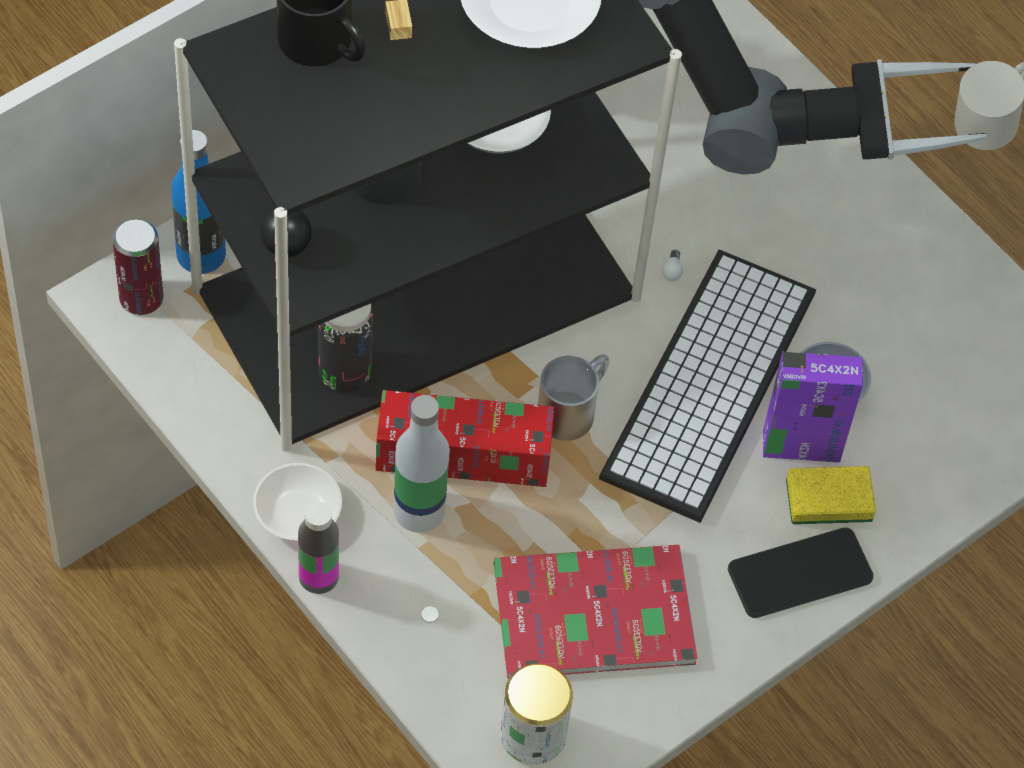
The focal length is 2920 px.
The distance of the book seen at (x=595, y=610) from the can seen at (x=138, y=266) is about 0.67 m.
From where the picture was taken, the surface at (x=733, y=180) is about 3.66 m away.
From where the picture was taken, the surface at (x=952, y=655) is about 4.22 m away.
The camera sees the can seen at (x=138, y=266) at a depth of 3.41 m.
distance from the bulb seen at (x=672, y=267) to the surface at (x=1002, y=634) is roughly 1.00 m
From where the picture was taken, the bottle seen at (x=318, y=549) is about 3.23 m away.
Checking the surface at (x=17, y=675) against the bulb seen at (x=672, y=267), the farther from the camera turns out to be the surface at (x=17, y=675).
